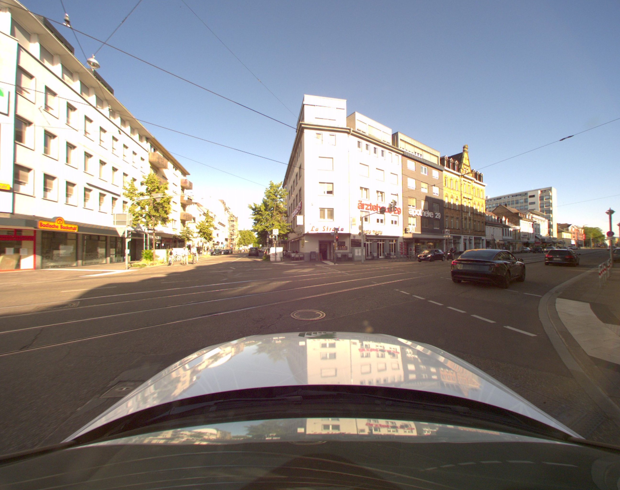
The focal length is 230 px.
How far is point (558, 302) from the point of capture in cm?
633

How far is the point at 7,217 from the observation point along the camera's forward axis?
1387 centimetres

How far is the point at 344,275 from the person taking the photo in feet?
40.1

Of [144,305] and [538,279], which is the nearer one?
[144,305]

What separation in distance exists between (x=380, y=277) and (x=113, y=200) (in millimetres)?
27736

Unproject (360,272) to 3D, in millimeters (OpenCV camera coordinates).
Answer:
(2843, 1742, 14309)

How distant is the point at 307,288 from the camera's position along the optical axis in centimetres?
851

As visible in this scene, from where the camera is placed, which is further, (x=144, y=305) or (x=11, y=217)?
(x=11, y=217)

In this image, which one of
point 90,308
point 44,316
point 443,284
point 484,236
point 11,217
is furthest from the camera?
point 484,236

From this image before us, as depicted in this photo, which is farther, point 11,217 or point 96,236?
point 96,236

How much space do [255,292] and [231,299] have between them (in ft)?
4.01

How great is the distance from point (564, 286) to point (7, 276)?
27.1 m

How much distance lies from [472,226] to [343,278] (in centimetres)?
5124

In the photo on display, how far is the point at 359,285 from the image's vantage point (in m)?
9.11

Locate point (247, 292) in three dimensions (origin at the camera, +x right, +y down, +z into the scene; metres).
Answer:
(-2.25, 1.61, 7.84)

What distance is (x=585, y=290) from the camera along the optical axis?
8.14 metres

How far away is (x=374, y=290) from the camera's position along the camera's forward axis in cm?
804

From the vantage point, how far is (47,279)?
481 inches

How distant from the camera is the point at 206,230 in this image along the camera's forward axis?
42.5m

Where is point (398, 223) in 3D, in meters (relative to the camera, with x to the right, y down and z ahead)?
(12.67, -2.94, 34.93)

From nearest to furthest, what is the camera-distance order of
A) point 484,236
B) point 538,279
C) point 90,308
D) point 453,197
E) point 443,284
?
1. point 90,308
2. point 443,284
3. point 538,279
4. point 453,197
5. point 484,236

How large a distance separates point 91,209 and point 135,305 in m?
21.6

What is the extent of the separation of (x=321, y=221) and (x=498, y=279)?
21.0 meters
